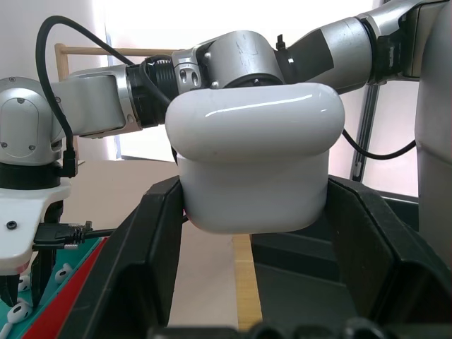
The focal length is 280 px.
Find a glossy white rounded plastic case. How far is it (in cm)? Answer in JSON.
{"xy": [251, 145], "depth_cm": 7.7}
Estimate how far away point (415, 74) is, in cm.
24.9
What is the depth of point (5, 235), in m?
0.183
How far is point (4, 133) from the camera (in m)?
0.199
